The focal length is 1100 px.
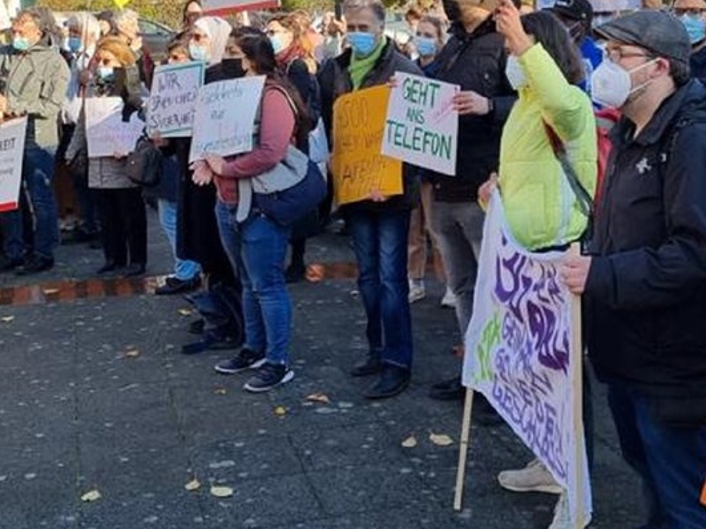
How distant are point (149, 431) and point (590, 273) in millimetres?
3102

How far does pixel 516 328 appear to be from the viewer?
12.5 feet

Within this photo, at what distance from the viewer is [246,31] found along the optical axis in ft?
20.6

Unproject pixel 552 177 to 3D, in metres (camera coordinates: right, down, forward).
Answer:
(0.79, -0.34, 4.28)

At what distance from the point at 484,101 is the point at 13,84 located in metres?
5.03

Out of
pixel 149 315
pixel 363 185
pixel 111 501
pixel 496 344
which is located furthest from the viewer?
pixel 149 315

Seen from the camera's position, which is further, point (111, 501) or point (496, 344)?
point (111, 501)

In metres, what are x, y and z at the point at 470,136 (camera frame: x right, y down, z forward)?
(0.58, -0.64, 5.41)

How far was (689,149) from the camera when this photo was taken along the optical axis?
121 inches

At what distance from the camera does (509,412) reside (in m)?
3.93

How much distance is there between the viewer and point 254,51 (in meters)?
6.03

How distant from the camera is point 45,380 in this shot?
21.3ft

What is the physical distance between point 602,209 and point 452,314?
13.9 feet

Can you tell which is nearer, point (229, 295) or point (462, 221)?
point (462, 221)

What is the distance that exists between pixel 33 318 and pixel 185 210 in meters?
1.53

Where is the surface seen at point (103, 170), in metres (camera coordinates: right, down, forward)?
(-1.90, -0.73, 8.63)

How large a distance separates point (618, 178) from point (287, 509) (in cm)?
212

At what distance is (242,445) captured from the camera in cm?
535

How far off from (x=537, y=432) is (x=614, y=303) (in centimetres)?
74

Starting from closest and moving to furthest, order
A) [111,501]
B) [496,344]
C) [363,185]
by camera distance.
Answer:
[496,344]
[111,501]
[363,185]

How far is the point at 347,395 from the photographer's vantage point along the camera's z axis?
595 cm

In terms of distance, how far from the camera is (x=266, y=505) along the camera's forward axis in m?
4.70

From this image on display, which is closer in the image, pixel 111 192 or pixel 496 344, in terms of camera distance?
pixel 496 344
